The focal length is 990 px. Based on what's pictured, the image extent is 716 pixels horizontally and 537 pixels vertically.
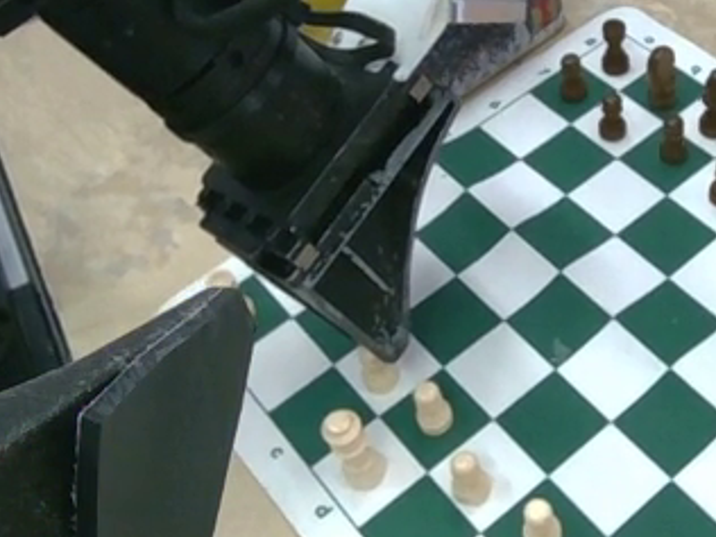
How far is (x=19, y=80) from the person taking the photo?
0.665 meters

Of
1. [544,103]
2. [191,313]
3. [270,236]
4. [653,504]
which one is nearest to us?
[191,313]

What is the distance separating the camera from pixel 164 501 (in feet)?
0.406

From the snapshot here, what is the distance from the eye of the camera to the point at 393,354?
0.438 meters

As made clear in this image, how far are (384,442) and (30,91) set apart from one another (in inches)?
13.85

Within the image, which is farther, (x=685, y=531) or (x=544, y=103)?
(x=544, y=103)

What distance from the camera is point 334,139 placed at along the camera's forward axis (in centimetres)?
37.7

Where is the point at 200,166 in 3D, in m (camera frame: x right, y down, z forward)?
(-0.086, -0.059, 0.582)

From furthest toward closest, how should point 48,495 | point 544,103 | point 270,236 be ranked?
point 544,103 → point 270,236 → point 48,495

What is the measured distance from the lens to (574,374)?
17.46 inches

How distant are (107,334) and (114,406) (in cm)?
42.5

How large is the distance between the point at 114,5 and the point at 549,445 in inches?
9.75

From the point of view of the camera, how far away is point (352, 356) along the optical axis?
47.9cm

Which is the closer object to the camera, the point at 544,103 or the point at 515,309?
the point at 515,309

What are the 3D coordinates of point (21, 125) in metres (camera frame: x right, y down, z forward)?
(-0.199, -0.088, 0.639)

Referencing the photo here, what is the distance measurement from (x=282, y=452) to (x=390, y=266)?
4.03 inches

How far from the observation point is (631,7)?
0.584m

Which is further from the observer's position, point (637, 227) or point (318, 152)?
point (637, 227)

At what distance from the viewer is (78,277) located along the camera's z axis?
55.2 centimetres

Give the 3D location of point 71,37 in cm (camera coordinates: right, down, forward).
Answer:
(-9.1, -7.5, 33.7)

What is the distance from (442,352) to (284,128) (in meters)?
0.151

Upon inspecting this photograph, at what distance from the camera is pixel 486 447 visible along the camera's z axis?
434 millimetres

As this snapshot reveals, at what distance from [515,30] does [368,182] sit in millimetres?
221
